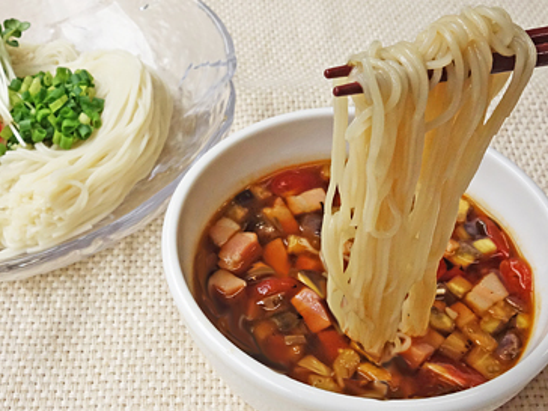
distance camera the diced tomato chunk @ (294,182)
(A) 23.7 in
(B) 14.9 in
B
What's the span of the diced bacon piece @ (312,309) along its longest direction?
0.6 in
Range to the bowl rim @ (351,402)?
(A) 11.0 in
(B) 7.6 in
A
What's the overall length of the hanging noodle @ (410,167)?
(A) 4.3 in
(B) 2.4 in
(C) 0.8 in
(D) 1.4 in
A
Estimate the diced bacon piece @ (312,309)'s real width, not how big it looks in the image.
0.3 in
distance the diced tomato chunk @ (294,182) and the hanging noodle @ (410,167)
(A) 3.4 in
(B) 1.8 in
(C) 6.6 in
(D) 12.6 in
A
